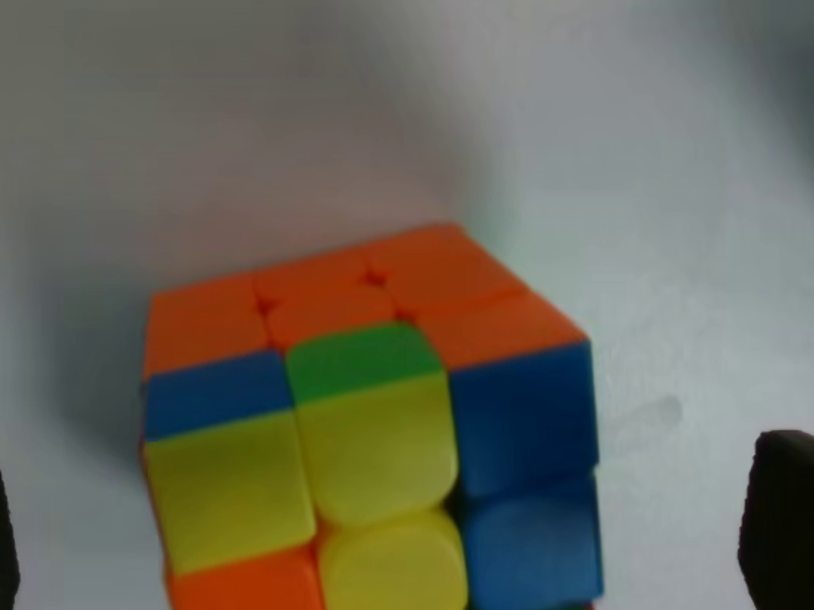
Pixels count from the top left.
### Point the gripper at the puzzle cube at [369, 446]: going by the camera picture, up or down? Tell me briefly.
Needs to go up.

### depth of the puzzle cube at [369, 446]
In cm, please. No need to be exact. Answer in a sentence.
The puzzle cube at [369, 446] sits about 11 centimetres away.

